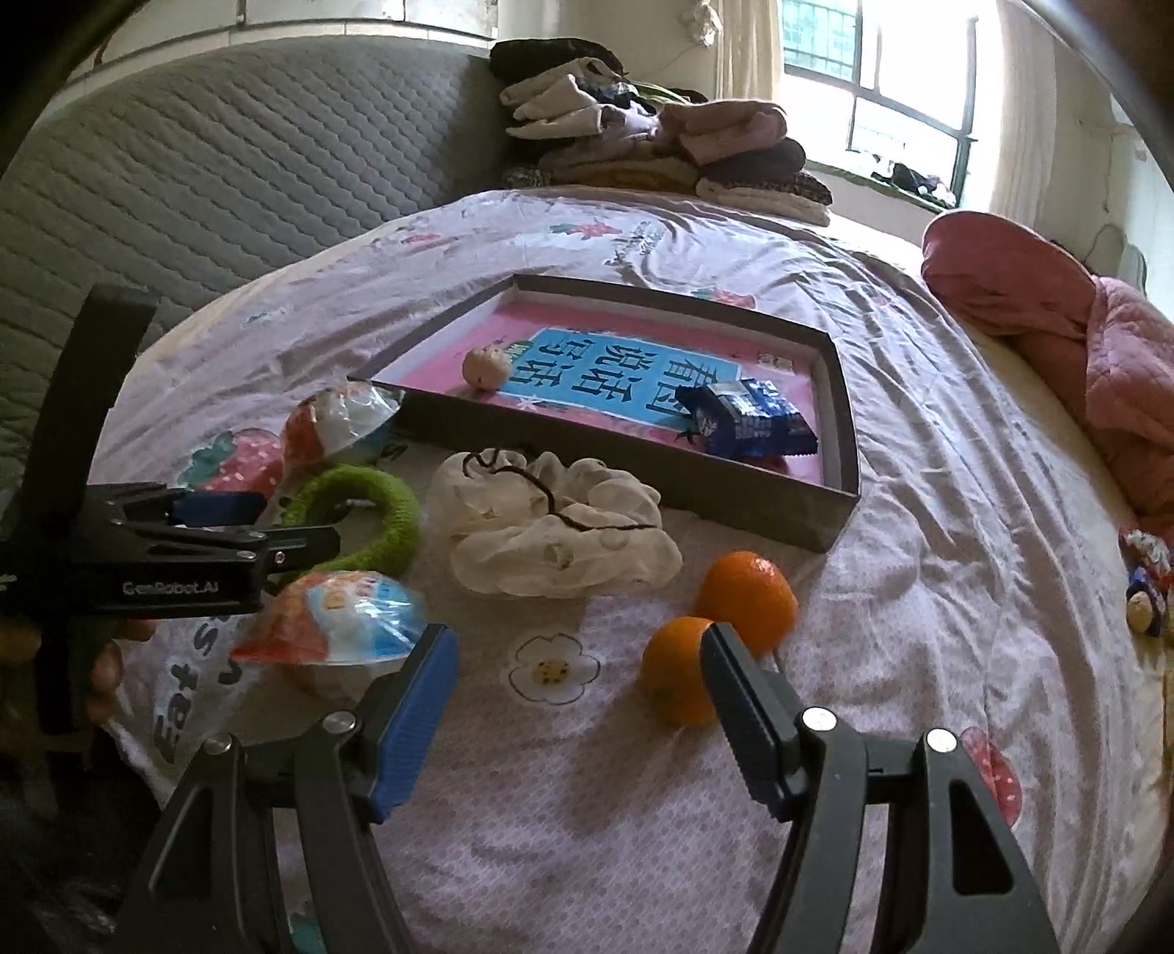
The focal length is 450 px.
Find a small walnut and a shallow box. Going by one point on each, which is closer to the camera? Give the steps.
Small walnut: pixel (486, 368), depth ≈ 26.8 cm
Shallow box: pixel (837, 507), depth ≈ 18.2 cm
Depths: 18.2 < 26.8
Answer: shallow box
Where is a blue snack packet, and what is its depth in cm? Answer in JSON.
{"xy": [749, 419], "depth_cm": 21.7}
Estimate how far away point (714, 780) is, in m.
0.132
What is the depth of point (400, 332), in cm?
35.7
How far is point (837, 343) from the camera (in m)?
0.371
